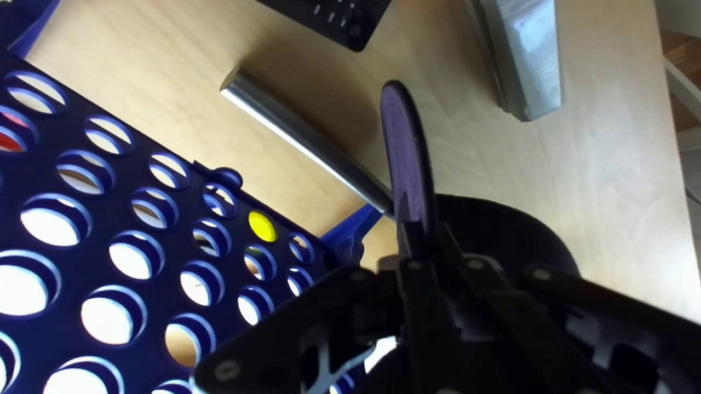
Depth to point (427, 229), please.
Roughly 15.5cm.
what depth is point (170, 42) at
Roughly 24.4cm.
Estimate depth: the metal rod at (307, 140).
Roughly 28.2cm.
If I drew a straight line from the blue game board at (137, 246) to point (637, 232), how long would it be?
Roughly 45.2cm.
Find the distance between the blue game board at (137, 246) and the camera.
Roughly 19.2cm.
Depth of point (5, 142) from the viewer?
Roughly 17.2cm.
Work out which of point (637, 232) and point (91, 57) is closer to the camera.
Point (91, 57).
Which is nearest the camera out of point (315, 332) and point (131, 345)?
Point (315, 332).
